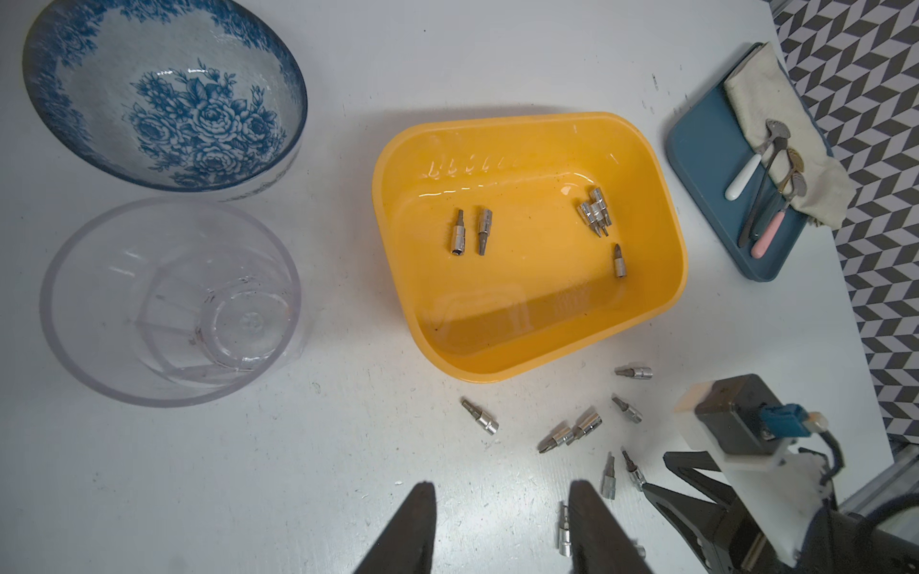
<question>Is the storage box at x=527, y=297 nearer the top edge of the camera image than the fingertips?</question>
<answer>Yes.</answer>
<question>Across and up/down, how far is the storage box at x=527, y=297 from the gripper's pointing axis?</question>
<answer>The sideways and vertical offset from the gripper's axis to the storage box at x=527, y=297 is 1.9 inches right and 1.8 inches down.</answer>
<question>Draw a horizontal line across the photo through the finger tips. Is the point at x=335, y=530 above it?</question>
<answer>No.</answer>
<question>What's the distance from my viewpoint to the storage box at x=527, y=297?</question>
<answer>The storage box is at a depth of 11.8 inches.</answer>
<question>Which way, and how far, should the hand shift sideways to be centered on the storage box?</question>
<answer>The side offset from the fingertips to the storage box works out to 1.9 inches right.</answer>
